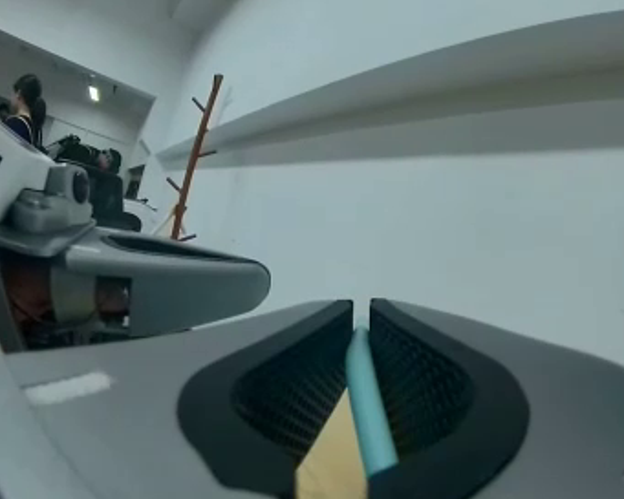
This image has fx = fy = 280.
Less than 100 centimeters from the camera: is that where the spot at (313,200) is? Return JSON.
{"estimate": true}
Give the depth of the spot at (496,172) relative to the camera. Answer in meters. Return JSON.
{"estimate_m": 0.431}
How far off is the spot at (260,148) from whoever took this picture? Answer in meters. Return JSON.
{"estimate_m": 1.169}
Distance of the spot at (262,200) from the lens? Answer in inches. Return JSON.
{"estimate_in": 42.8}
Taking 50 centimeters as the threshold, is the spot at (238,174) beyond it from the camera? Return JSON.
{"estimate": true}
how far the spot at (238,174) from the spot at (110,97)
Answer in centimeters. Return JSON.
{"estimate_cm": 578.8}
